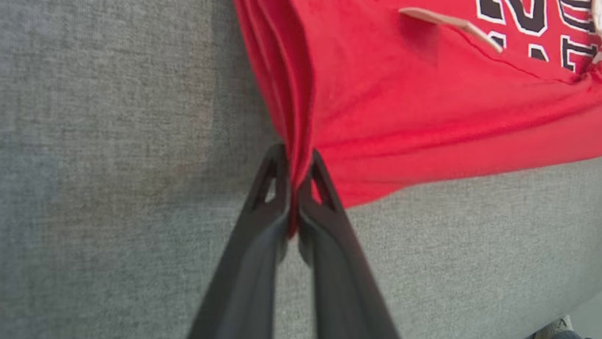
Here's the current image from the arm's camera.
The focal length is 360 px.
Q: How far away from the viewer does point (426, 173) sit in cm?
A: 16.6
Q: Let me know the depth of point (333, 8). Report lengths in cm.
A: 13.0
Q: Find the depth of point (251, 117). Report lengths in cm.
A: 12.4
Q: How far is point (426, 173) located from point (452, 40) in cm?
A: 6.4
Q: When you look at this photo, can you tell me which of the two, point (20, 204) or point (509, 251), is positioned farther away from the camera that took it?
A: point (509, 251)
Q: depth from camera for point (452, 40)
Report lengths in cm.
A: 16.9
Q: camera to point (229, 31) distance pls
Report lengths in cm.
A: 11.7
